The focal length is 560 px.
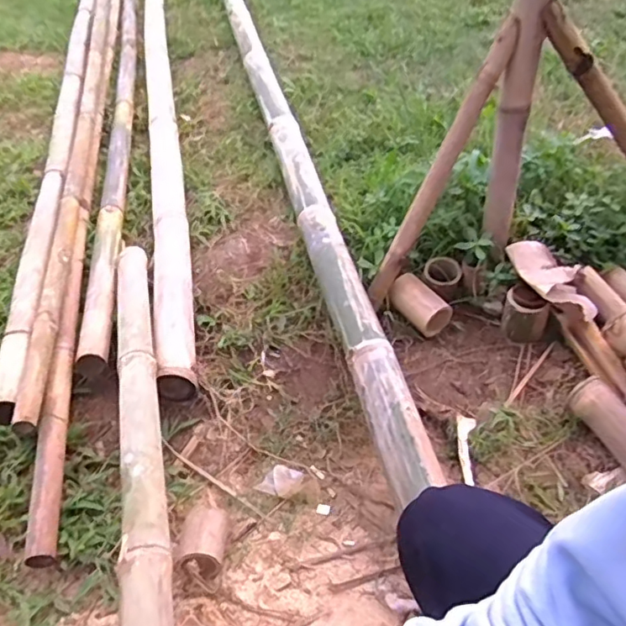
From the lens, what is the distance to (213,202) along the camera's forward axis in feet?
4.61

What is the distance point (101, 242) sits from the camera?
4.330 feet

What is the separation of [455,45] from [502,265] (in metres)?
1.14

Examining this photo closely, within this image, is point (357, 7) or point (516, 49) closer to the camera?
point (516, 49)

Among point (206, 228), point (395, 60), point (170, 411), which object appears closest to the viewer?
point (170, 411)

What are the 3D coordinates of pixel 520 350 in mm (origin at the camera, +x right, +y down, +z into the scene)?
(407, 76, 1078)

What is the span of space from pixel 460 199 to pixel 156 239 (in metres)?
0.69

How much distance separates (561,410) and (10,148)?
154.8 centimetres

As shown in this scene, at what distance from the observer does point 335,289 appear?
106.8 cm

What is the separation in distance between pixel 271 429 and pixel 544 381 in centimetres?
51.3

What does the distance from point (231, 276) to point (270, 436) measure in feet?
1.33

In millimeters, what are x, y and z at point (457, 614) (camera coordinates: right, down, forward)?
(109, 227, 397)

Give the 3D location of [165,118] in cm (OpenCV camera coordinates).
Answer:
(-44.8, -58.3, 175.7)

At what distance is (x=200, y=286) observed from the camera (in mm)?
1245

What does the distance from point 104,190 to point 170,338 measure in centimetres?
63.7

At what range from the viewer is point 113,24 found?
7.635ft

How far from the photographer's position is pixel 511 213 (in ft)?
3.75

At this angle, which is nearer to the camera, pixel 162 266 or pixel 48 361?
pixel 48 361

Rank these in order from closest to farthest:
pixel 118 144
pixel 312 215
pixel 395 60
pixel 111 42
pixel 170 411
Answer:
pixel 170 411, pixel 312 215, pixel 118 144, pixel 395 60, pixel 111 42

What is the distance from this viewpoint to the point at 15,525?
0.89m

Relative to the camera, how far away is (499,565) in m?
0.46

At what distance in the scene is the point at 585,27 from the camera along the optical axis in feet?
6.02

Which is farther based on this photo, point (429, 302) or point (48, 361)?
point (429, 302)
